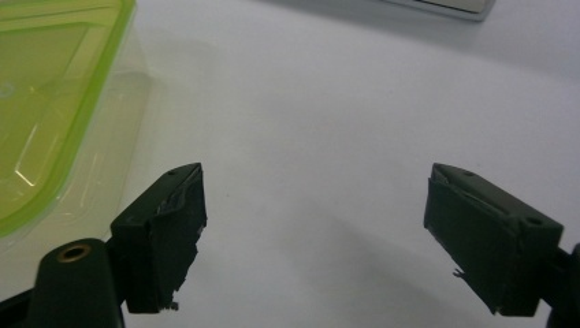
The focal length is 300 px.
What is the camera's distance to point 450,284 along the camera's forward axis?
0.123 metres

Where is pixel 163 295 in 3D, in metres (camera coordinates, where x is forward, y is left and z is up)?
(0.066, 0.028, -0.030)

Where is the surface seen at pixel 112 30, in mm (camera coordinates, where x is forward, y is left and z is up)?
(151, 91, 68)

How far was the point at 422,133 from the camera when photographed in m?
0.163

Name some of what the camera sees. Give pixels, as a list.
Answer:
- box [47, 103]

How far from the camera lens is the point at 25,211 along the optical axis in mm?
95

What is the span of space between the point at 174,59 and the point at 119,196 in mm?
110

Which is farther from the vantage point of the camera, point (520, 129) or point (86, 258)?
point (520, 129)

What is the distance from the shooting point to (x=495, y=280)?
68 millimetres

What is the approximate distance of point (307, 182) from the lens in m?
0.152

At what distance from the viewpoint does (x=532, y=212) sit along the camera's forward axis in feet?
0.217

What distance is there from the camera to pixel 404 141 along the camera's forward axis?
0.530 feet

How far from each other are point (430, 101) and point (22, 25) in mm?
239

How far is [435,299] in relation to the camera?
0.120 meters

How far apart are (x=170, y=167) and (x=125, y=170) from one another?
26mm

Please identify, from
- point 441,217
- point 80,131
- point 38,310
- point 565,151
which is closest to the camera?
point 38,310

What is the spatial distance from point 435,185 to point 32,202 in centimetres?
12.8

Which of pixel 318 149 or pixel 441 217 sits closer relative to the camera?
pixel 441 217
